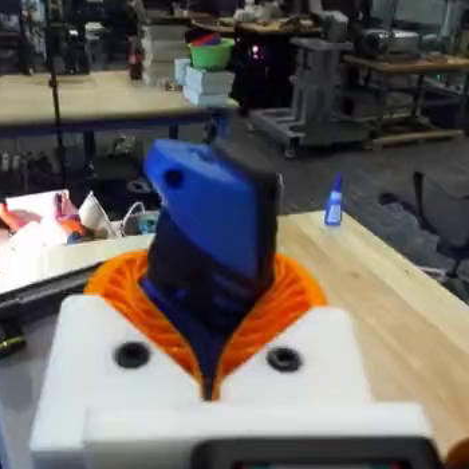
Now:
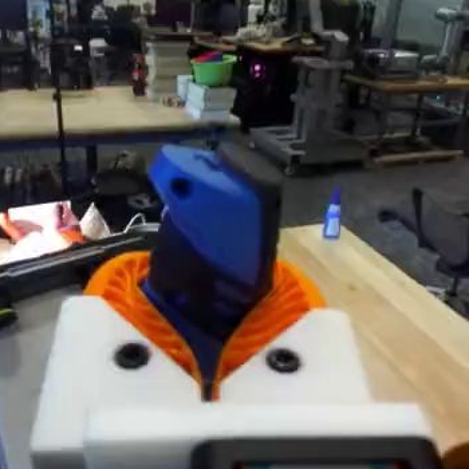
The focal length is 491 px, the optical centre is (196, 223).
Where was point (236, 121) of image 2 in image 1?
[234, 105]
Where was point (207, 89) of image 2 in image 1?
[205, 73]
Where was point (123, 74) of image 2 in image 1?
[120, 57]
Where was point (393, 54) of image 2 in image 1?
[392, 34]
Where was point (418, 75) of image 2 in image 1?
[418, 55]
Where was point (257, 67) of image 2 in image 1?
[255, 49]
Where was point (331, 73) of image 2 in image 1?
[330, 54]
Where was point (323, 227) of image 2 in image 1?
[325, 214]
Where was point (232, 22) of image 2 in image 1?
[230, 2]
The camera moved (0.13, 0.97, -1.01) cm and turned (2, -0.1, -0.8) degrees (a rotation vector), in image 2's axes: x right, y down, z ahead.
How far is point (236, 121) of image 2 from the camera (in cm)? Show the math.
Same point in image 1: (234, 105)
Lens distortion: small
Without the rotation = (234, 105) rotated by (-2, 0.1, 0.8) degrees = (236, 124)
Parallax in y = 124 − 121 = 3 px, too small to triangulate
Depth by eye ≈ 252.0 cm
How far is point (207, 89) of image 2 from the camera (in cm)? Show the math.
Same point in image 1: (205, 73)
Lens distortion: small
Without the rotation = (205, 73) rotated by (-2, 0.1, 0.8) degrees = (208, 92)
Parallax in y = 92 − 89 = 3 px, too small to triangulate
Depth by eye ≈ 240.0 cm
